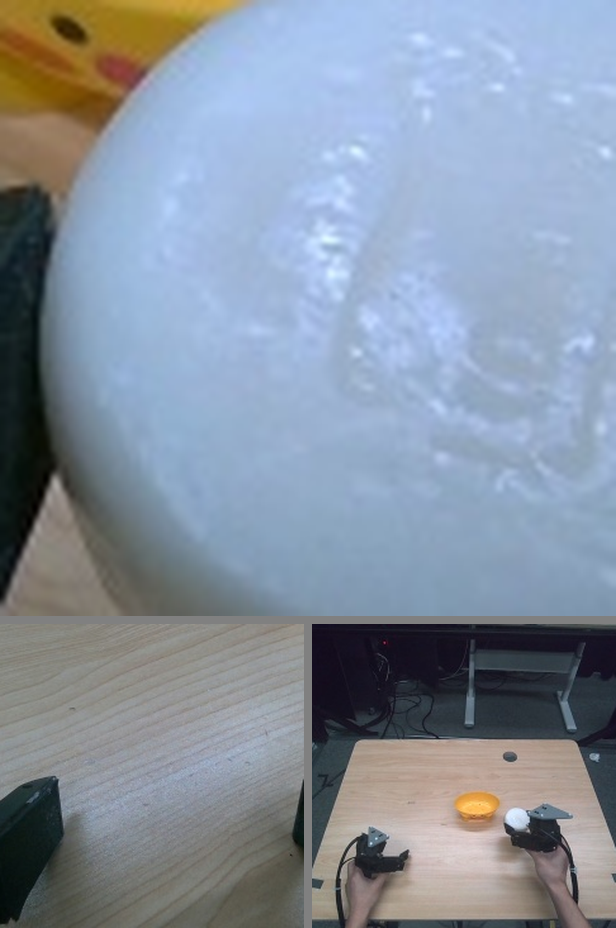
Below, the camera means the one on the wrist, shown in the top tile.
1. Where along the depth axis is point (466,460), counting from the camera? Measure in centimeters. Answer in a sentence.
The range from the camera to point (466,460) is 7.4cm.
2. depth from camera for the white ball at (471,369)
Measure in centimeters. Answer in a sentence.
From where the picture was taken, the white ball at (471,369) is about 7.6cm away.
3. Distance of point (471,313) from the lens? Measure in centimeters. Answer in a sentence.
The distance from the camera to point (471,313) is 7.7cm.
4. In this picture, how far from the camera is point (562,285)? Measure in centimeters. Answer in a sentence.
The camera is separated from point (562,285) by 7.7cm.
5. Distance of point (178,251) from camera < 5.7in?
yes
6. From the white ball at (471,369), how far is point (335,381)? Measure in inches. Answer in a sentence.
The estimated distance from point (335,381) to the white ball at (471,369) is 0.3in.
